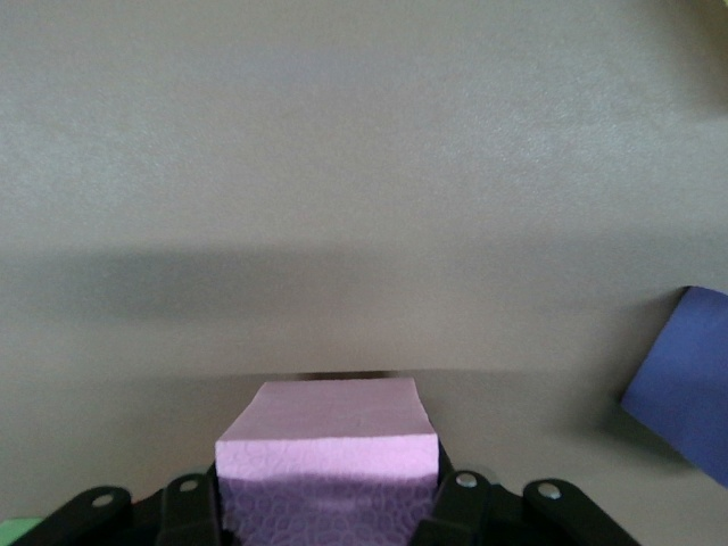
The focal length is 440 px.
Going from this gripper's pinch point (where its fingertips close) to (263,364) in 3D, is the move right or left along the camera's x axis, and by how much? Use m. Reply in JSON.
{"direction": "left", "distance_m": 0.033}

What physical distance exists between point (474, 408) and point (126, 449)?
0.514ft

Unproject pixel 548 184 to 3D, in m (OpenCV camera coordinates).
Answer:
(0.074, -0.036, 0.177)

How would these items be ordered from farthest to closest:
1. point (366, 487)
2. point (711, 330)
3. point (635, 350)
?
point (635, 350)
point (711, 330)
point (366, 487)

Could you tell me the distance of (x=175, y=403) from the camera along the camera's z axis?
192 mm

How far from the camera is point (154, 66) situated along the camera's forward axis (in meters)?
0.171

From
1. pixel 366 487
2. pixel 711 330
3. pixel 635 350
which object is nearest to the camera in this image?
pixel 366 487

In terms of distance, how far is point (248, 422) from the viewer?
0.125m

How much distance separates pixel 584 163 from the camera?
17.5cm

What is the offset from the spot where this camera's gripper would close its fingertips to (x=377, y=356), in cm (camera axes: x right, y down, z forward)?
(1.5, -2.5, 2.4)

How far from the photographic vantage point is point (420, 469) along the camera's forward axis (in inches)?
4.45

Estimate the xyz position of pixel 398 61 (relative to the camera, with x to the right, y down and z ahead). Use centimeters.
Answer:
(1.3, -8.3, 17.0)

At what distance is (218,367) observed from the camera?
189 millimetres

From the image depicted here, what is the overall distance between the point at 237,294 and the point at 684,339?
0.589ft

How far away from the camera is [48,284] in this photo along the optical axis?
0.606 feet

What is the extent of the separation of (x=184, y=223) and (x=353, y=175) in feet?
0.236

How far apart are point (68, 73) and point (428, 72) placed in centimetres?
14.1

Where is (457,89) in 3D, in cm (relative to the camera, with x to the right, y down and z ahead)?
(3.6, -7.3, 17.2)

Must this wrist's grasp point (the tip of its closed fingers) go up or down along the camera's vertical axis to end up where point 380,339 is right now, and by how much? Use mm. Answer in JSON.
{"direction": "up", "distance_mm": 32}

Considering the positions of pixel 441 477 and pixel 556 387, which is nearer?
pixel 441 477

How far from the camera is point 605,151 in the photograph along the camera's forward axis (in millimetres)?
175

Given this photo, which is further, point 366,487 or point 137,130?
point 137,130

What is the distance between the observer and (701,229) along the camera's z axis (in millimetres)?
178

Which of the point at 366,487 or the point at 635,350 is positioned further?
the point at 635,350

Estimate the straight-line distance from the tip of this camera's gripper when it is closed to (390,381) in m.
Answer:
0.028

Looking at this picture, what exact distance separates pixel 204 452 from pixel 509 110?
0.639 feet

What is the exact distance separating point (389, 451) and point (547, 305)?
0.347 feet
